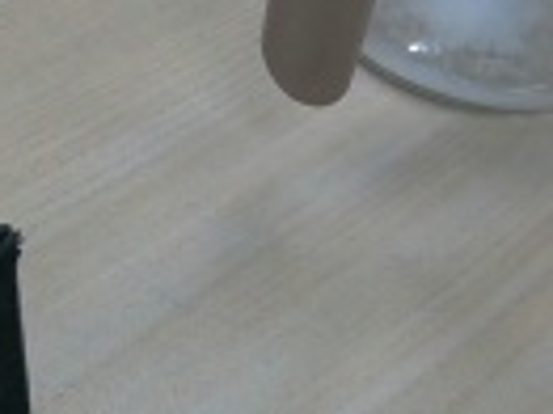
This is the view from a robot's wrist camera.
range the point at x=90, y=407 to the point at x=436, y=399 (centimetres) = 6
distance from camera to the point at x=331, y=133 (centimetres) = 18
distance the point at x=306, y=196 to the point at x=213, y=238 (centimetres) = 2
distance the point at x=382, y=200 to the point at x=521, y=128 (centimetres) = 4
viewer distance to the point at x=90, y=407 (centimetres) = 14
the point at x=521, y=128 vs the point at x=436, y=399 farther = point at x=521, y=128
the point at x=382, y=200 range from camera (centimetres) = 17
